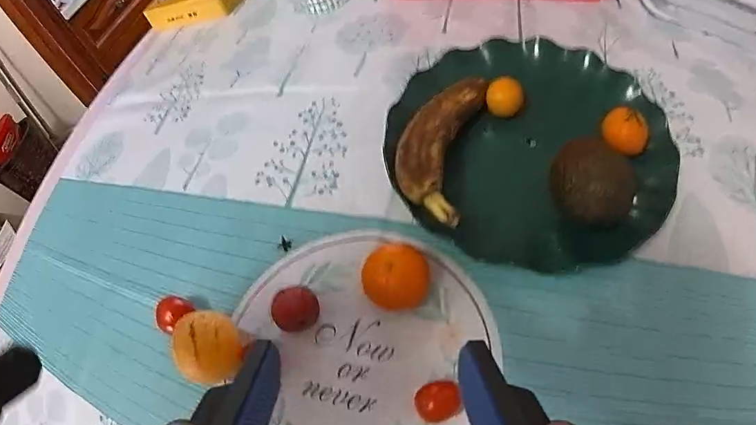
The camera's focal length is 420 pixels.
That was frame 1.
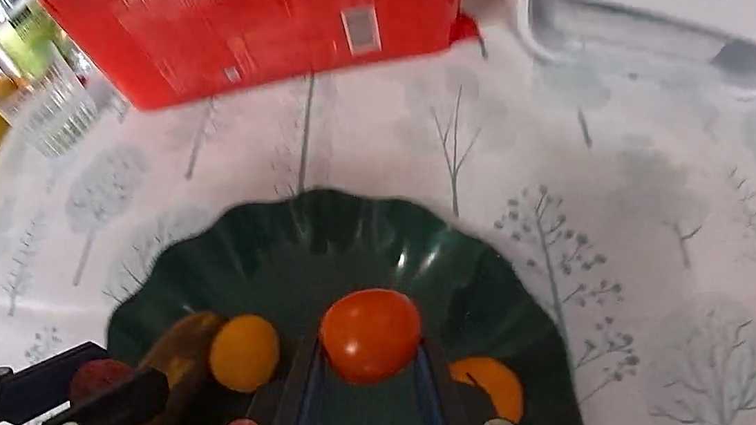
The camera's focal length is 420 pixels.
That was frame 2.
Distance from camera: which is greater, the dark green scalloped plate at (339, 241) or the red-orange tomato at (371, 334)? Of the two, the dark green scalloped plate at (339, 241) and the red-orange tomato at (371, 334), the farther is the dark green scalloped plate.
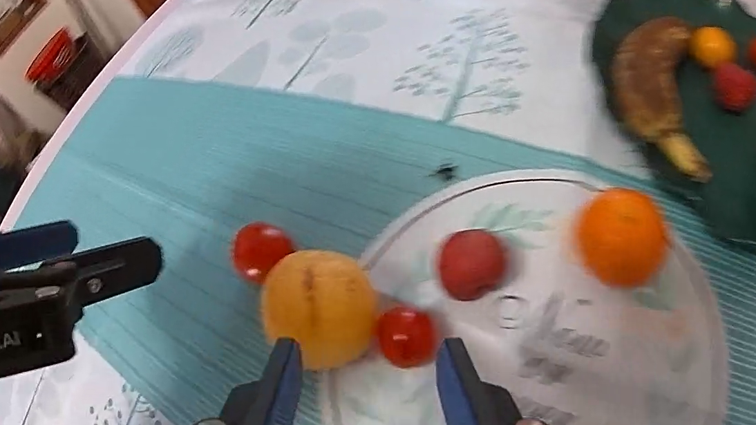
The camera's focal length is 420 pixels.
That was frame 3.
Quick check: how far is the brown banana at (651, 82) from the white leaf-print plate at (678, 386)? The brown banana at (651, 82) and the white leaf-print plate at (678, 386) are 0.151 meters apart.
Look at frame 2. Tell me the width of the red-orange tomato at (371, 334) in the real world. The width of the red-orange tomato at (371, 334) is 0.028 meters.
